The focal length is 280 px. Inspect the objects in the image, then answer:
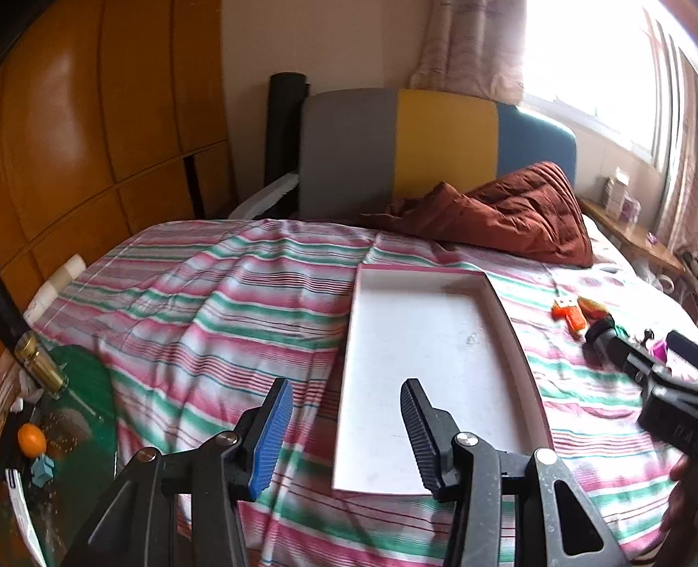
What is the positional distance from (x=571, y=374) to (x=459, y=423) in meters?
0.19

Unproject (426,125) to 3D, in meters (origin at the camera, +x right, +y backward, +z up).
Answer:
(0.281, -0.888, 0.583)

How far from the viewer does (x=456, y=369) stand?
0.28m

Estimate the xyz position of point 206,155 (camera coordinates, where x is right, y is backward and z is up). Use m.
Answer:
(-0.674, -1.133, 0.629)

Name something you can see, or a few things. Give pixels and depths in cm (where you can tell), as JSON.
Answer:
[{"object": "low green table", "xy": [87, 388]}, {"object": "tray", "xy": [443, 348], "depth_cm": 30.2}, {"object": "sheet", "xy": [206, 310], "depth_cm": 36.0}, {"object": "brass-coloured bottle", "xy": [39, 363]}]

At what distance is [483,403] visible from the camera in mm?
240

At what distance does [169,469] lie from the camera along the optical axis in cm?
5.6

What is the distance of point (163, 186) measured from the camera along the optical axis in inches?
35.87

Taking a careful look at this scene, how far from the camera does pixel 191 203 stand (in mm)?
1094

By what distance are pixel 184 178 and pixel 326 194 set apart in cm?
63.8

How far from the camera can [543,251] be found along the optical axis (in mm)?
471

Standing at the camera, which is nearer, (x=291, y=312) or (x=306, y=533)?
(x=306, y=533)

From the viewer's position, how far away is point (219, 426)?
226 mm

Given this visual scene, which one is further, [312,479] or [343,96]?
[343,96]

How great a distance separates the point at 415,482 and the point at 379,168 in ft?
3.27

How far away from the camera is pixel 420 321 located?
0.34 m

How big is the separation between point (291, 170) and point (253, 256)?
0.80 meters

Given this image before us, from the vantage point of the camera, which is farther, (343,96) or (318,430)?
(343,96)
